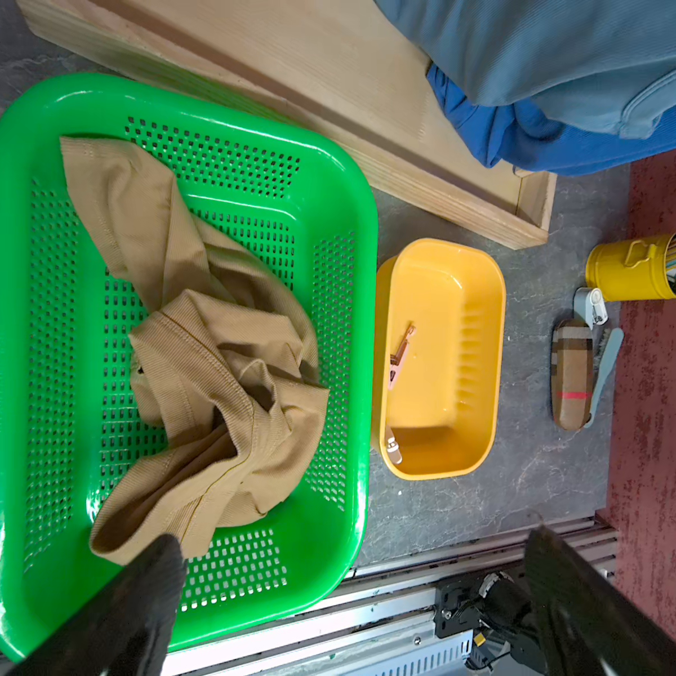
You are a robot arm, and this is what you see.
Is the gripper pointing at the green basket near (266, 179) tightly enough, meaning within 2 inches? Yes or no? Answer: No.
Which way to the yellow tray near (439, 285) from the tool tip, left or right? Answer: Should be right.
In the direction the gripper is pointing, how far off is the green basket? Answer: 12.3 inches in the pointing direction.
